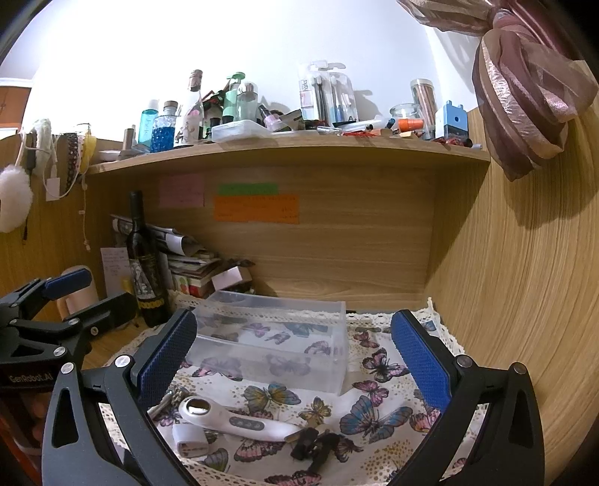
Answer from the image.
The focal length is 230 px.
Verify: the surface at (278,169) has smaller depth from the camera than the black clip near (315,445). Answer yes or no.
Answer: No.
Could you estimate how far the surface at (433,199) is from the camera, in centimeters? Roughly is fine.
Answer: 46 centimeters.
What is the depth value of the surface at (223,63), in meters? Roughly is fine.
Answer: 0.47 meters.
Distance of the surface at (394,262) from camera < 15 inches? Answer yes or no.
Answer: No.
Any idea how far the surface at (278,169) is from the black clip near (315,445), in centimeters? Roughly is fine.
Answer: 51 centimeters.
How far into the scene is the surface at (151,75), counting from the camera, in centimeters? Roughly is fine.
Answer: 49 centimeters.
